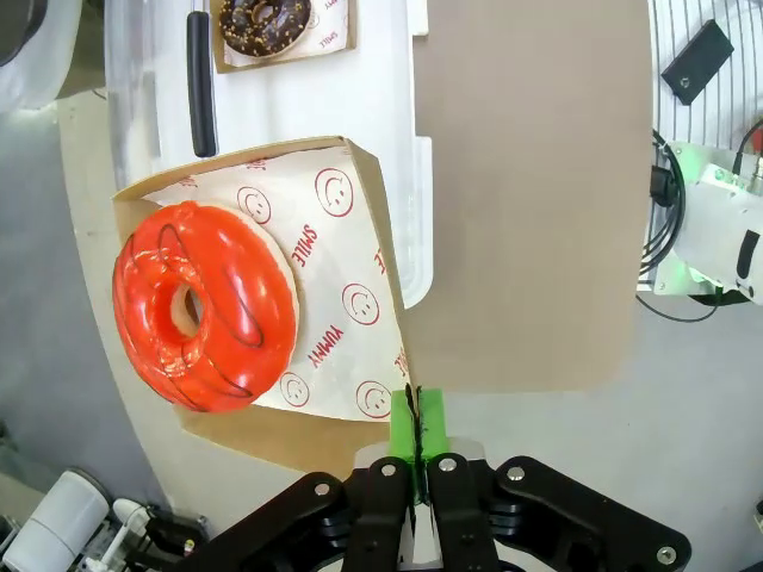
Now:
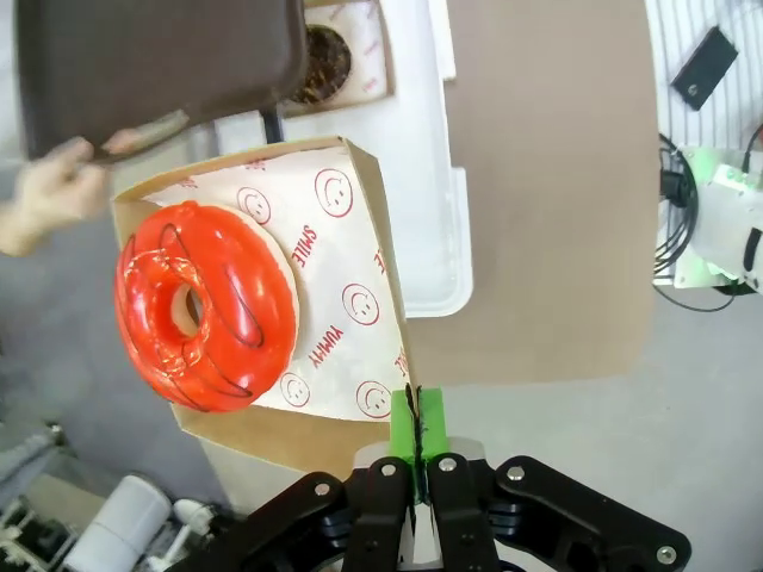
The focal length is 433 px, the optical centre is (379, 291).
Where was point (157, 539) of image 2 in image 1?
[95, 539]
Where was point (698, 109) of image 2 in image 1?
[688, 103]
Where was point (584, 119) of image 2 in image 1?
[573, 93]
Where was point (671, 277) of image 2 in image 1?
[651, 282]
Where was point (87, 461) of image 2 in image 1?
[27, 454]
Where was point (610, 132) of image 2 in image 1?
[601, 111]
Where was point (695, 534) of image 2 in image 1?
hidden
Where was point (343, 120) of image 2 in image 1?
[297, 77]
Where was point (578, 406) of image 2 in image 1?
[533, 418]
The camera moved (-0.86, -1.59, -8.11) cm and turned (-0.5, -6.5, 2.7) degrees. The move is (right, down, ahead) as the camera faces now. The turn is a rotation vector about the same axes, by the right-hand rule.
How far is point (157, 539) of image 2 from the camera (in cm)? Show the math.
Same point in image 1: (95, 539)
Lens distortion: too large to triangulate
Depth ~ 240.3 cm
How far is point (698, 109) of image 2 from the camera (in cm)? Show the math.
Same point in image 1: (688, 103)
Lens distortion: too large to triangulate
Depth ~ 48.9 cm
